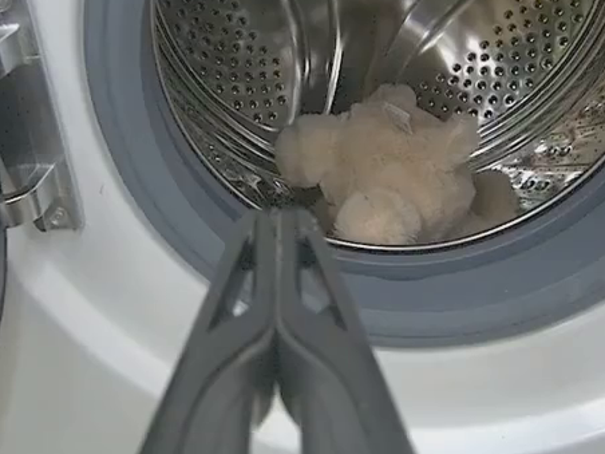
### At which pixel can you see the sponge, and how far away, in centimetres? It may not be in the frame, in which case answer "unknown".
unknown

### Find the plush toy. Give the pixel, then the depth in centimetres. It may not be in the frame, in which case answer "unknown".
392,165, 54.1 centimeters

